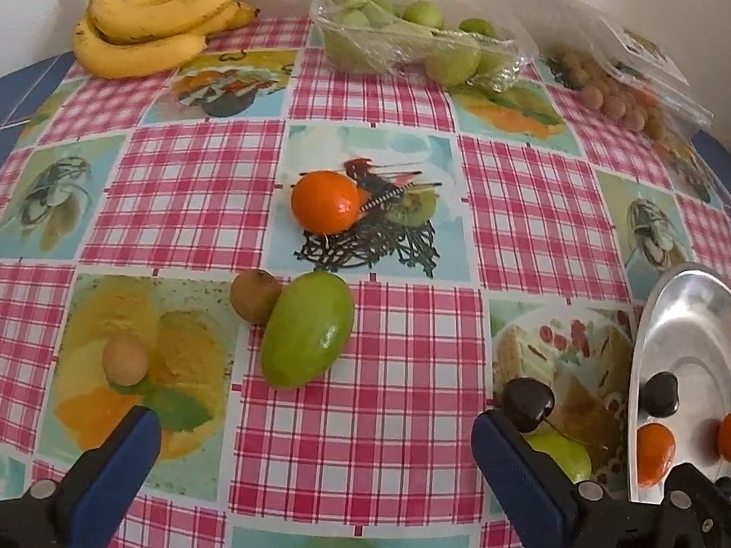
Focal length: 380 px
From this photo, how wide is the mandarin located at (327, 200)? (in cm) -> 3.6
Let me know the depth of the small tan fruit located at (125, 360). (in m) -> 0.164
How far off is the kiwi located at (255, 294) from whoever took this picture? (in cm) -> 17.3
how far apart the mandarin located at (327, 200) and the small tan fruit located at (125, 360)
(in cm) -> 12.9
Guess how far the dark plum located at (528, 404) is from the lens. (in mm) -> 149
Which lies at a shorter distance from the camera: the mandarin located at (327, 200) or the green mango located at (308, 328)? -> green mango
